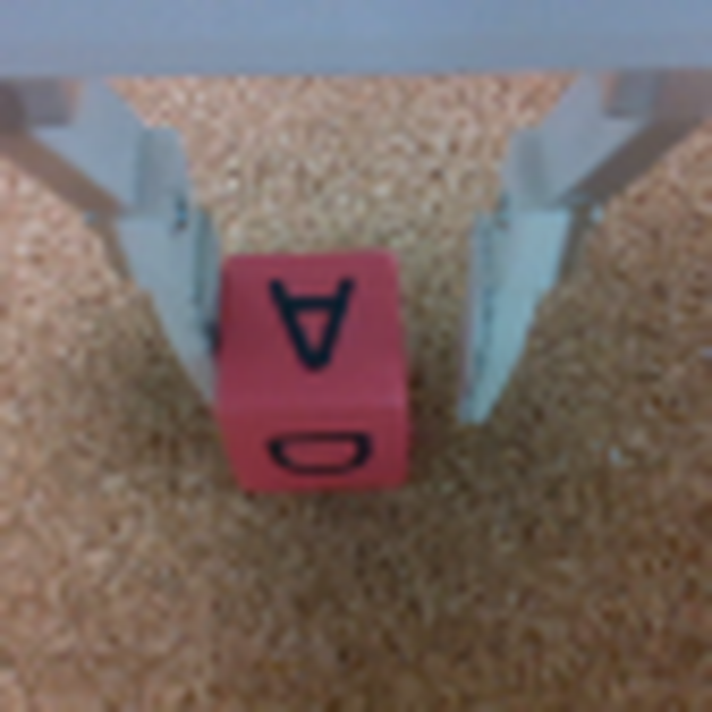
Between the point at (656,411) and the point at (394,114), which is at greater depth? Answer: point at (394,114)
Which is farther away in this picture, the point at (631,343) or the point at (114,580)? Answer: point at (631,343)
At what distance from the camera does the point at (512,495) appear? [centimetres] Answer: 18.7
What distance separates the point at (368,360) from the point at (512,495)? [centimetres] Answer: 4.2
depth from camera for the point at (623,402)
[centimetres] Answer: 19.8
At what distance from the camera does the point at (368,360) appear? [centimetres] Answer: 18.1
